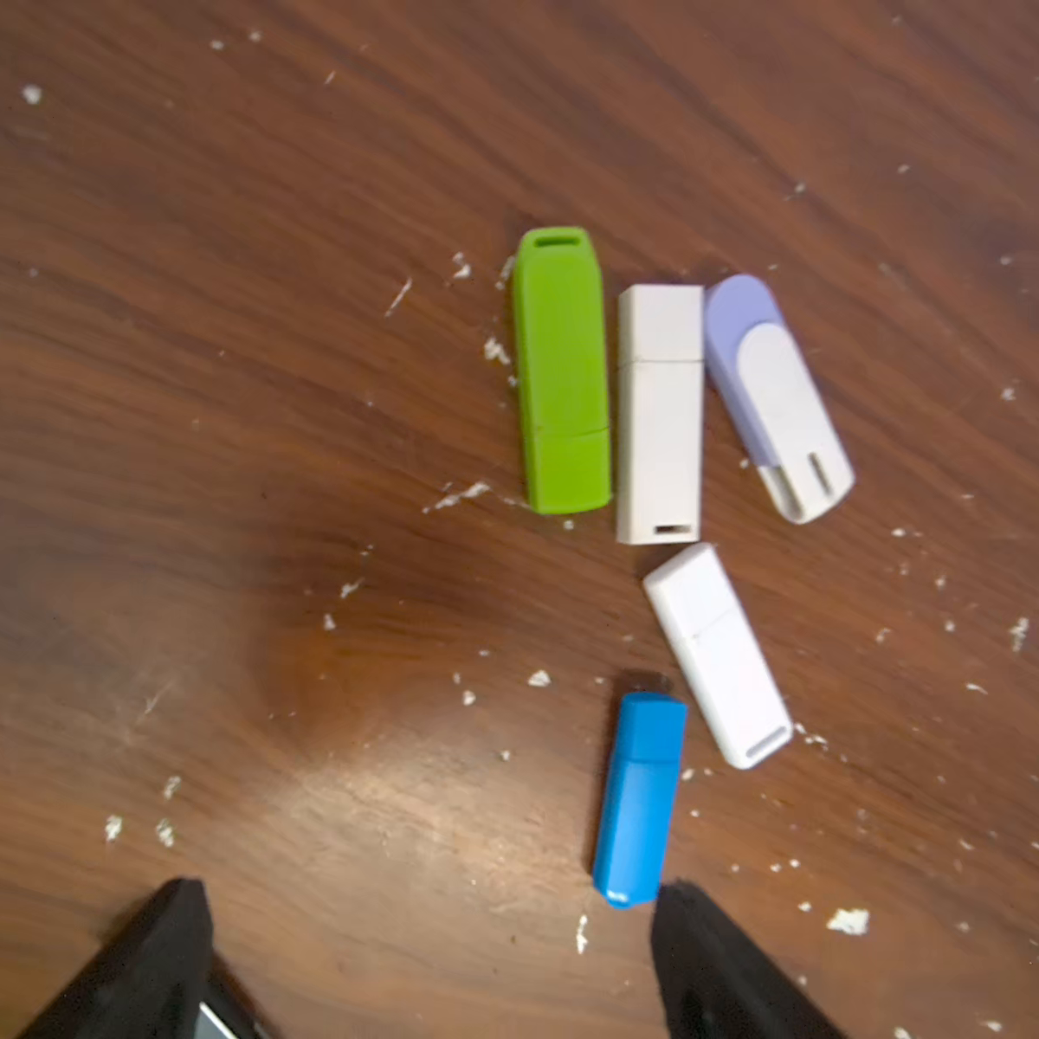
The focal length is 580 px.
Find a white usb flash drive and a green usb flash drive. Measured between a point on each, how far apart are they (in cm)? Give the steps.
White usb flash drive: pixel (661, 312), depth ≈ 13.4 cm
Green usb flash drive: pixel (558, 319), depth ≈ 12.8 cm
Difference across the image ≈ 2.5 cm
Depth difference = 13.4 - 12.8 = 0.6 cm
Straight-line distance = √(difference across the image² + depth difference²) = √(2.5² + 0.6²) = 2.6 cm
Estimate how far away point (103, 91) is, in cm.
11.3
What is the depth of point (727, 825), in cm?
16.3
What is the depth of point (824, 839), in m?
0.17
